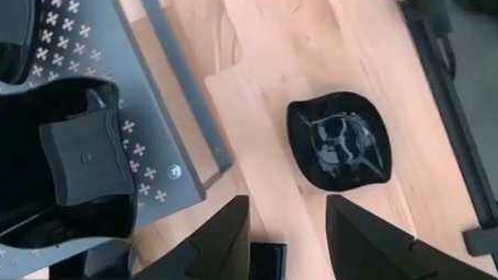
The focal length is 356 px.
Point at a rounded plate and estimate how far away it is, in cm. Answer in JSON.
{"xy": [339, 143], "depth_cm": 32.8}
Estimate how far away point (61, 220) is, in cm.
20.7
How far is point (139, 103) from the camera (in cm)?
21.9
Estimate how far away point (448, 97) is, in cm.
34.1
